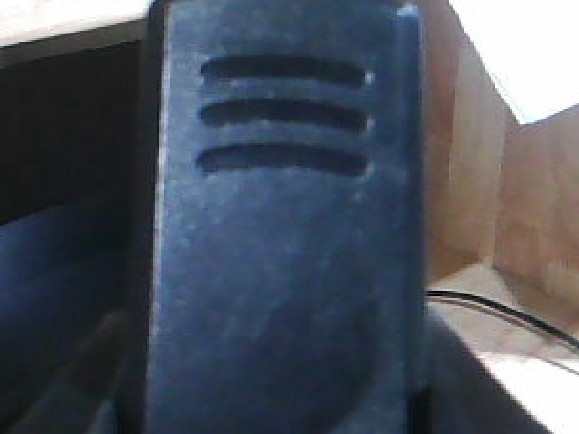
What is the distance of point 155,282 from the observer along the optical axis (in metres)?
0.097

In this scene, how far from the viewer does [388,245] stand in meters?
0.100

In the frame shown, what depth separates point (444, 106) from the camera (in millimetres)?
784

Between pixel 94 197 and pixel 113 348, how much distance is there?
0.521 meters

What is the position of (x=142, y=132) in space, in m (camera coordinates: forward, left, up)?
(0.100, 0.016, 0.009)

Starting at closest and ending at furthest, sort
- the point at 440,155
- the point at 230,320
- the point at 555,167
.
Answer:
the point at 230,320, the point at 555,167, the point at 440,155

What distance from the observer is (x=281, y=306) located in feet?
0.321

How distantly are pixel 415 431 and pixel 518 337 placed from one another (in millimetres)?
620

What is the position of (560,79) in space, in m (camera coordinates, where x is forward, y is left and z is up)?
(0.357, -0.103, 0.052)

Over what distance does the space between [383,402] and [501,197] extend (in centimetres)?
68.2

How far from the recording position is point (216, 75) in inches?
3.89

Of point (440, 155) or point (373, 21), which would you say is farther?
point (440, 155)

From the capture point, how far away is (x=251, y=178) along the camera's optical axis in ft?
0.324

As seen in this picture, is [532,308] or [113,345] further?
[532,308]

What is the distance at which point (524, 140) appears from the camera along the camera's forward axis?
0.724 meters

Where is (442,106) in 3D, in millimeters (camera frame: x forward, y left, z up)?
(789, -129, 93)

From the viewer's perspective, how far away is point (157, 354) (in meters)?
0.096

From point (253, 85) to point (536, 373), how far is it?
1.963 ft

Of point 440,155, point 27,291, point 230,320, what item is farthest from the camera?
point 440,155

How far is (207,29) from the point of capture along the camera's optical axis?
99 mm
